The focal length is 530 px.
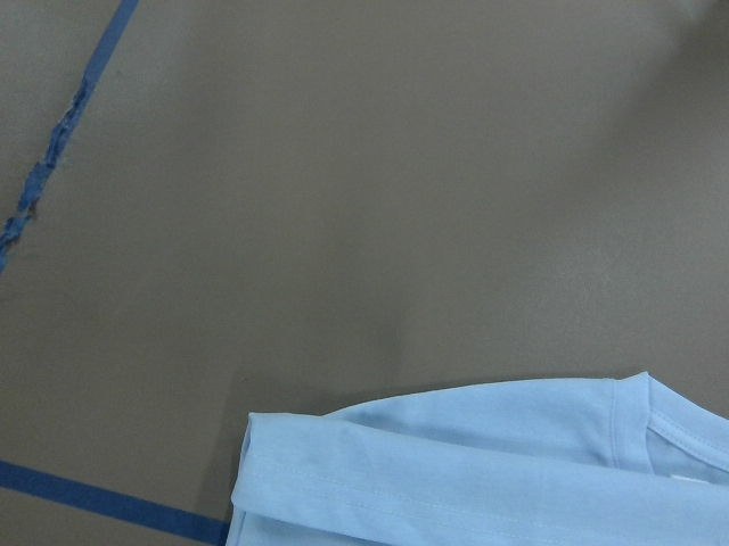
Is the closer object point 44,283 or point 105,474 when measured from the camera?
point 105,474

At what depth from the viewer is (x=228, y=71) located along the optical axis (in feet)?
1.00

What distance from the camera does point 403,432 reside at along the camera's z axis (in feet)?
0.80

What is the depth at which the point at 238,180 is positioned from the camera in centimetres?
28.3

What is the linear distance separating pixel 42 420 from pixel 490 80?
0.30m

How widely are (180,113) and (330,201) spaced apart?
0.10 meters

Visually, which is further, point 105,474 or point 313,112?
point 313,112

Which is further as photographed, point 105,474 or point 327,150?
point 327,150

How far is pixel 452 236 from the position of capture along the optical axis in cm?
28.1

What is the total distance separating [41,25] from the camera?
0.31m

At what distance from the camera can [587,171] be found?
300mm

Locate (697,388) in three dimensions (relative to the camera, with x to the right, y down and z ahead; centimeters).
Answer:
(16.7, 5.7, 26.6)

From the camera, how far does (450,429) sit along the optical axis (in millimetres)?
246

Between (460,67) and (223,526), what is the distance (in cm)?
27.6

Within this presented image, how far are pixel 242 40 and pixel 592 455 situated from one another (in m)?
0.29

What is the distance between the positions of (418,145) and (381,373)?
0.426ft

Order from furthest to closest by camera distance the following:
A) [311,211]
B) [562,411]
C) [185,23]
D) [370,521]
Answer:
[185,23] → [311,211] → [562,411] → [370,521]

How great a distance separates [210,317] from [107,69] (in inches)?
6.28

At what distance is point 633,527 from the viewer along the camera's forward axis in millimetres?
230

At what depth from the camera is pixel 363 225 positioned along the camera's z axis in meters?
0.28

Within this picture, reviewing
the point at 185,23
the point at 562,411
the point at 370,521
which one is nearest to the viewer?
the point at 370,521

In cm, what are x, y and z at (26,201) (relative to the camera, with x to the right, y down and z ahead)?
(-17.3, -3.8, 27.0)

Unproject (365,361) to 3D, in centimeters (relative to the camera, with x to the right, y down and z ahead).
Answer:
(0.0, 4.1, 25.7)
